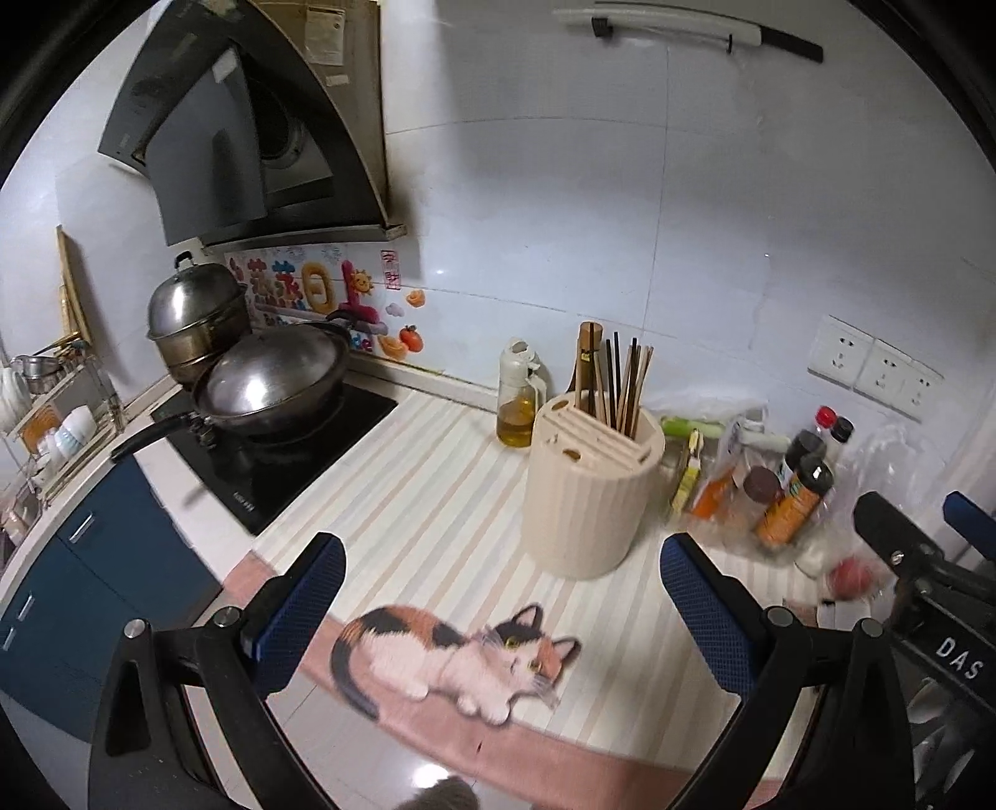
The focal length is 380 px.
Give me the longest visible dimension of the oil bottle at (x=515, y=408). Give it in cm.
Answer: Around 19.0 cm.
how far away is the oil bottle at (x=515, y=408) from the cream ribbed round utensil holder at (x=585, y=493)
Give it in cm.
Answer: Around 28.4 cm.
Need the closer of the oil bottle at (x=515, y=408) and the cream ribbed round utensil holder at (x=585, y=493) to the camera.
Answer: The cream ribbed round utensil holder.
